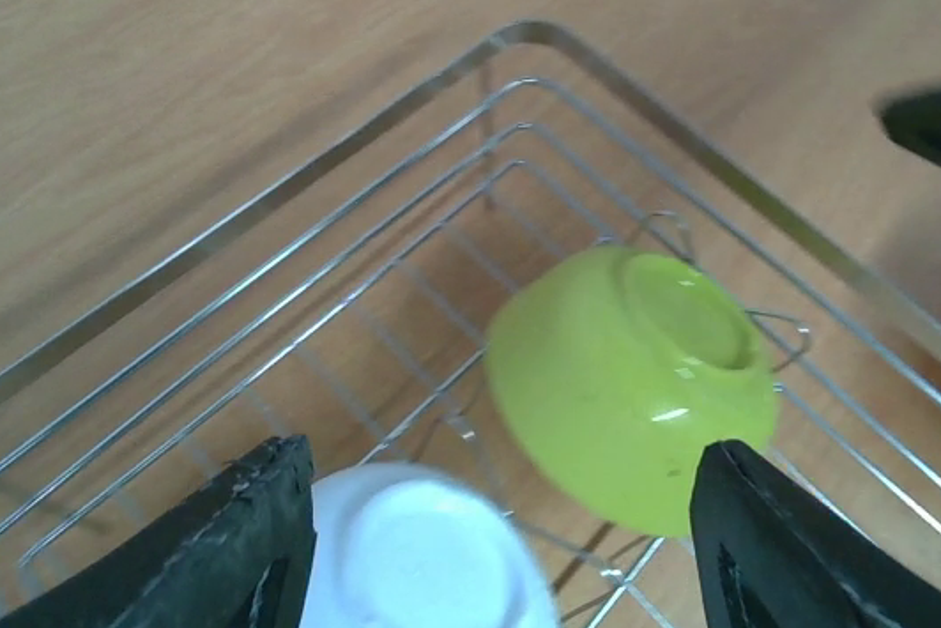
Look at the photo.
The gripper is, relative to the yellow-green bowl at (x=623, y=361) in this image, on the left.
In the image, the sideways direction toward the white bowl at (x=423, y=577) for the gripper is left.
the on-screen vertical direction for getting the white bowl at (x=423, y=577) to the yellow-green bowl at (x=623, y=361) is up
